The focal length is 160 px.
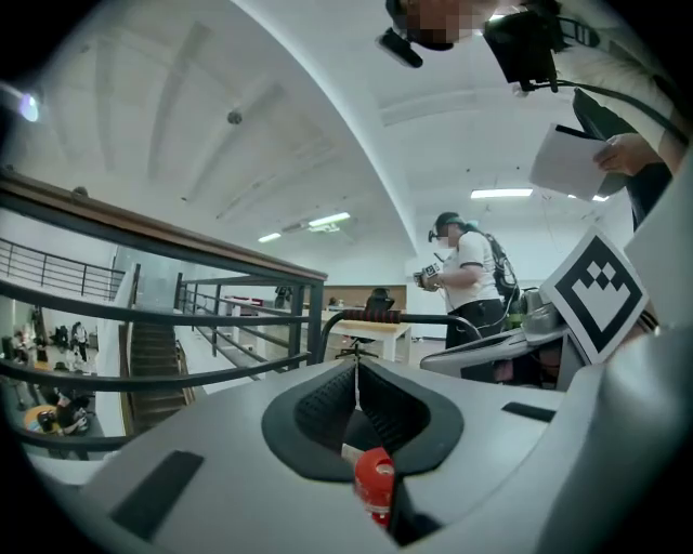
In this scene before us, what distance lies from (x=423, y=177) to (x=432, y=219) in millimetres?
1333

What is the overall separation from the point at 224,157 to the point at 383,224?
4.479m

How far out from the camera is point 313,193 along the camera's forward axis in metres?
3.730

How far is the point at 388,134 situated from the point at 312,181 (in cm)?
193.8

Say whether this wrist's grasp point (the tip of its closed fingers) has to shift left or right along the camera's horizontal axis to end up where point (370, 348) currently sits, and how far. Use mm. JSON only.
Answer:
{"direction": "right", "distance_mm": 328}

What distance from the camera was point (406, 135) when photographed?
7.032 feet

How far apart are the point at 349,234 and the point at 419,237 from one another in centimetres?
219.7

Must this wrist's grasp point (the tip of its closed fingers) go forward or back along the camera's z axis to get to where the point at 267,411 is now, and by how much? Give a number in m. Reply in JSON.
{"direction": "back", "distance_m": 0.053}

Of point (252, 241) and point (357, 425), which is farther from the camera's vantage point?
point (252, 241)

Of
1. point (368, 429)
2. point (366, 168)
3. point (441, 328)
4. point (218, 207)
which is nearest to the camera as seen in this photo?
point (368, 429)

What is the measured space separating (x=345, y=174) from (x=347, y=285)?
3153mm

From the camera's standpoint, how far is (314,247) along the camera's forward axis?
6020 mm

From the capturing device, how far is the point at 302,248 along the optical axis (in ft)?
20.660

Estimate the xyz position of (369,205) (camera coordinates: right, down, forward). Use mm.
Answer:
(426, -1880, 4027)

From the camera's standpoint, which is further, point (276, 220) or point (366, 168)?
point (276, 220)

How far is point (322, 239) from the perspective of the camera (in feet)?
19.344

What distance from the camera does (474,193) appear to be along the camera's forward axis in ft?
7.920

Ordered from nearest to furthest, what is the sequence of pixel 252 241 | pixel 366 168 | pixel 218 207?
1. pixel 366 168
2. pixel 218 207
3. pixel 252 241

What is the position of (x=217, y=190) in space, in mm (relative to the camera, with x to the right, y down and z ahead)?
(-3905, -2497, 3599)

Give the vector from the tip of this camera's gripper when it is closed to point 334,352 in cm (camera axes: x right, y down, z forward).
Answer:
(-34.4, 125.3, 261.2)

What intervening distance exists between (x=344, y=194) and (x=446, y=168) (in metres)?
2.307

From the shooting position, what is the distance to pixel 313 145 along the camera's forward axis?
2.410 meters

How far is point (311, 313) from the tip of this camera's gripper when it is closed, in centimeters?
71.4

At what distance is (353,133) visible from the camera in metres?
1.088

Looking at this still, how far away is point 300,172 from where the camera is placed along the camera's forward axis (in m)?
3.064

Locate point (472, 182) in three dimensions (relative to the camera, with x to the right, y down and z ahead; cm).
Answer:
(256.3, -205.8, 278.5)

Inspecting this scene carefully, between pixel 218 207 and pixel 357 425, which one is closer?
pixel 357 425
